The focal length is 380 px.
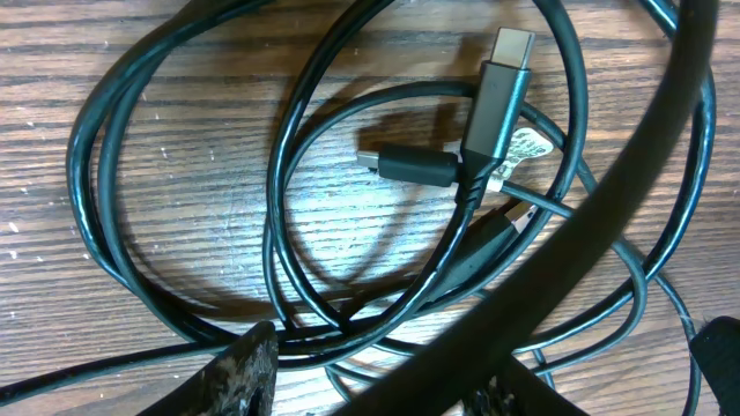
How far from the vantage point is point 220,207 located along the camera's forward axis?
11.4 cm

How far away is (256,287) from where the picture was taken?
0.433 feet

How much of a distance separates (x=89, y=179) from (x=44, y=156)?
1.2cm

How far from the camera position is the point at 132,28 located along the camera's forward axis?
87 mm

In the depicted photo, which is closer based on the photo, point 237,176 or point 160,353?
point 237,176

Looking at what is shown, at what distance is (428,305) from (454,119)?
6.4 cm

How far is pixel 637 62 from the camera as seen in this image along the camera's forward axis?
0.103m

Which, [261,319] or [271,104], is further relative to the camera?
[261,319]

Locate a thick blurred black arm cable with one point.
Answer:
[601,220]

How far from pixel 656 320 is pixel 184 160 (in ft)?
0.656

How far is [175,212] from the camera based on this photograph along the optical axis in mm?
113

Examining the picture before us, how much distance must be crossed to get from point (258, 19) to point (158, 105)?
35mm

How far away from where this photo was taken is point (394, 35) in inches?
3.69

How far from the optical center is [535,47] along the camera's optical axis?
0.099 m

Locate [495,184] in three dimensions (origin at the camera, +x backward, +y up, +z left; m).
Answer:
(-0.102, 0.007, -0.034)

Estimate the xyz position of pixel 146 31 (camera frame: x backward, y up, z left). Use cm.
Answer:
(-8.8, 4.2, 5.3)

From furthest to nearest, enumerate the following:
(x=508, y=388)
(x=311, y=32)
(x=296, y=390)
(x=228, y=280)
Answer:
(x=296, y=390) → (x=228, y=280) → (x=311, y=32) → (x=508, y=388)

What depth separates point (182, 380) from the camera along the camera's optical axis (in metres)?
0.155
